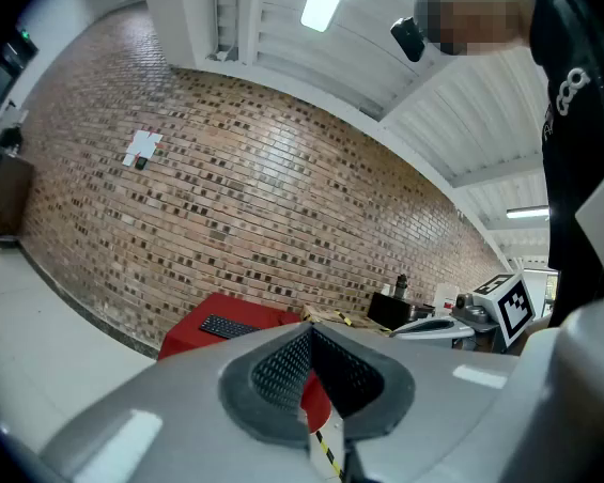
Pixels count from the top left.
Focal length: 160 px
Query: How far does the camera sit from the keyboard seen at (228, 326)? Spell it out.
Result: twenty-four inches
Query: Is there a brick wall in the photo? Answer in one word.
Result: Yes
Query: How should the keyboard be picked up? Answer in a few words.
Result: Grip its edges, avoiding the keys.
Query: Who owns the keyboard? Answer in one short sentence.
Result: I can't tell who owns it from the photo.
